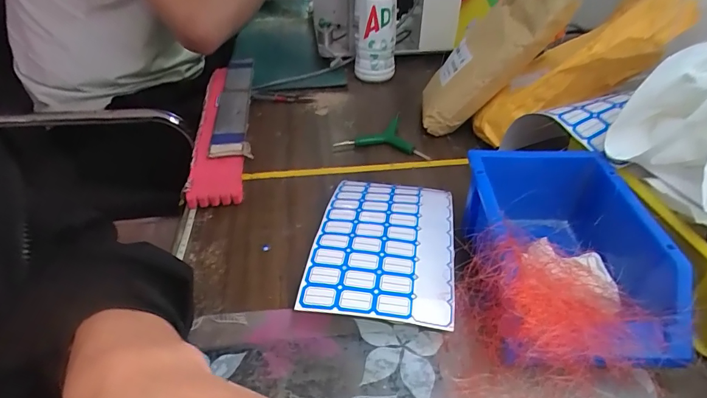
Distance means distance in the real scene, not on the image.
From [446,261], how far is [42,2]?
30.39 inches

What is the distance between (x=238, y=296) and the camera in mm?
359

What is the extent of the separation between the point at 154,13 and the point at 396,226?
56.6cm

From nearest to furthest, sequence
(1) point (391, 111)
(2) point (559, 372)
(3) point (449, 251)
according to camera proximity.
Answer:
1. (2) point (559, 372)
2. (3) point (449, 251)
3. (1) point (391, 111)

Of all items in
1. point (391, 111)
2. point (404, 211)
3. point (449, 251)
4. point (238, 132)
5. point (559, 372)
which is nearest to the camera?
point (559, 372)

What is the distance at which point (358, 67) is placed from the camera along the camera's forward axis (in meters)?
0.718

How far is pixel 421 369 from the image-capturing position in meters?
0.304

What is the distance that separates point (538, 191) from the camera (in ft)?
1.339

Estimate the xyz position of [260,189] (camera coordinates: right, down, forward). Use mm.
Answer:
(-105, -11, 476)

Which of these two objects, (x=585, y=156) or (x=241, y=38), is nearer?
(x=585, y=156)

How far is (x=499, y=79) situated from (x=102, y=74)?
2.232ft

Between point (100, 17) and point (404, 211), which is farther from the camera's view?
point (100, 17)

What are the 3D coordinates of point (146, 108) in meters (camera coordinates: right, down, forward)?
(-0.353, -0.154, 0.723)

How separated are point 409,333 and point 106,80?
0.731 meters

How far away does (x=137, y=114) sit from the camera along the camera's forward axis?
0.721 m

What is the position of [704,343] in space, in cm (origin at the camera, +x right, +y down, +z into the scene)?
(25.5, 10.5, 30.7)

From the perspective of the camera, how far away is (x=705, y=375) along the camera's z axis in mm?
301

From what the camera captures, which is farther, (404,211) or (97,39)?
(97,39)

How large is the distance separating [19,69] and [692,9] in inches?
39.15

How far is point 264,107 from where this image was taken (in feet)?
2.058

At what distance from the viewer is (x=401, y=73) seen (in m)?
0.764

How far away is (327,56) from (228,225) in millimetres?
424

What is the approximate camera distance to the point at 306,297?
0.329 metres
